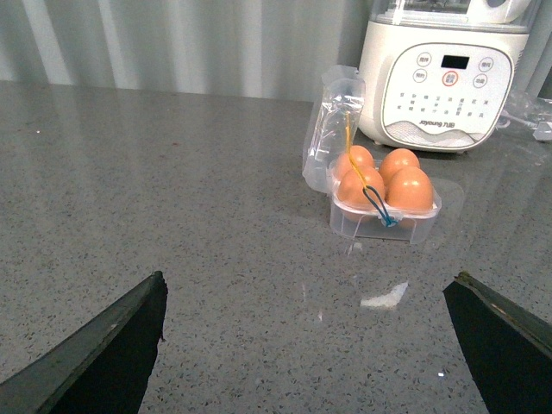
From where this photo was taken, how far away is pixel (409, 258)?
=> I'd estimate 30.5 centimetres.
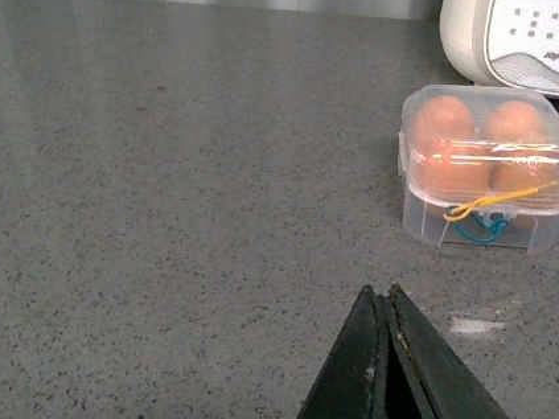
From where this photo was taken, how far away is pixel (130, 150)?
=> I'd estimate 40.6 centimetres.
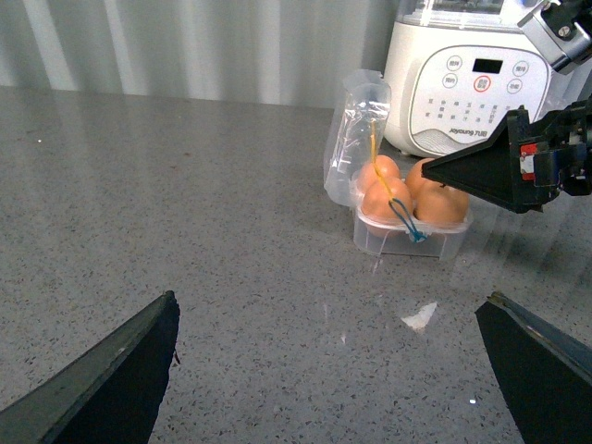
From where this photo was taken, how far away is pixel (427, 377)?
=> I'd estimate 22.3 centimetres.
